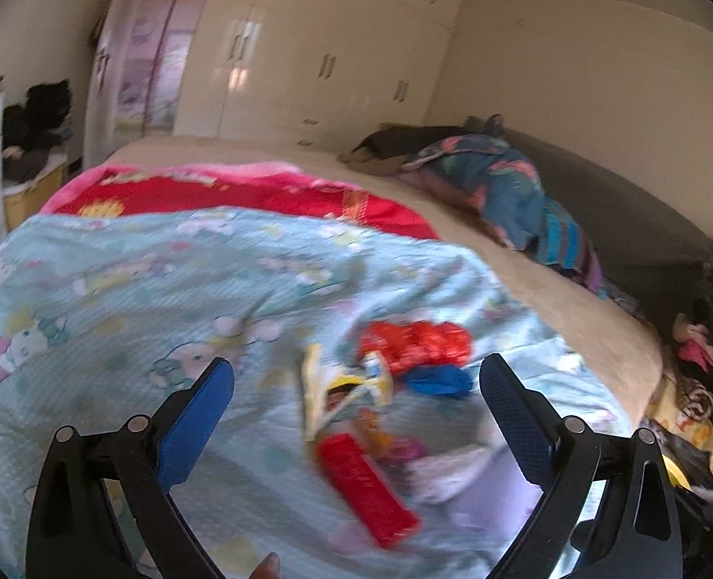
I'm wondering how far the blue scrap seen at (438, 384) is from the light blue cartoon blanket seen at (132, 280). Somewhere around 0.347 metres.
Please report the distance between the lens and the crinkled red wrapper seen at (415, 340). Close to 0.320 metres.
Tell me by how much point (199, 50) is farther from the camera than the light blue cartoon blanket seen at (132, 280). 1.297 metres.
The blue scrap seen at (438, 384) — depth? Depth: 0.275 metres.
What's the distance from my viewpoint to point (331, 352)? Point (331, 352) sits about 0.279 metres away.
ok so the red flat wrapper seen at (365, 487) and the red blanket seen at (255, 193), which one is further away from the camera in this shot The red blanket, by depth.
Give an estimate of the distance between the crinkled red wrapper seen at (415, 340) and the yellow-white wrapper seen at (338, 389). The distance is about 0.112 metres.
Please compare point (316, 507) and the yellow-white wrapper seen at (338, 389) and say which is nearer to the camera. Looks like point (316, 507).
